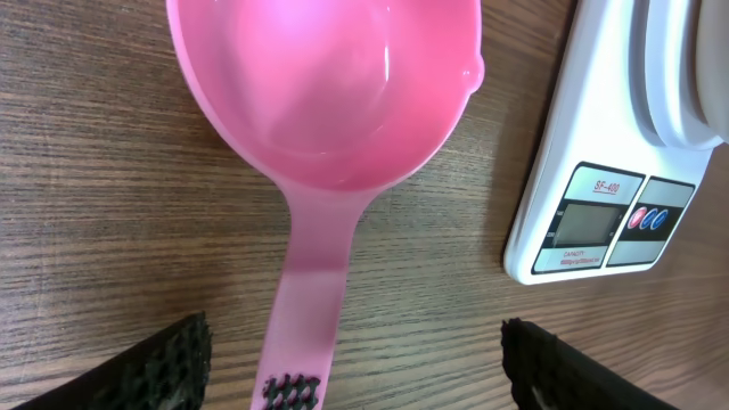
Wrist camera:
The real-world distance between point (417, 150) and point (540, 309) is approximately 16.4 cm.
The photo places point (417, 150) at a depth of 9.7 cm.
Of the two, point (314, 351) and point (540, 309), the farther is point (540, 309).
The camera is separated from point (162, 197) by 9.9 cm.
